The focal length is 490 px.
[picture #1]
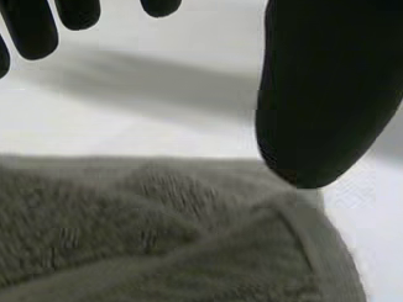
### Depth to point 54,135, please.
327 millimetres

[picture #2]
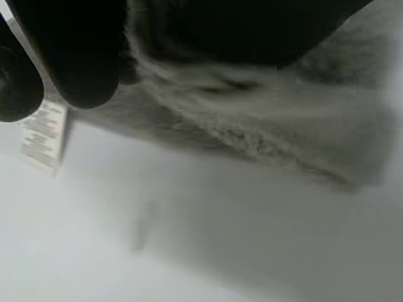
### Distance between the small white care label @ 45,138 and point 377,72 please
210 millimetres

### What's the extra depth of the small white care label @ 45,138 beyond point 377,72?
120 millimetres

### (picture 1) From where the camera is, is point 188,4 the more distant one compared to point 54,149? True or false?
true

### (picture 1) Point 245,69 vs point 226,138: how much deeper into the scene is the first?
95 millimetres

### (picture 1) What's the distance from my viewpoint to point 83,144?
315 millimetres

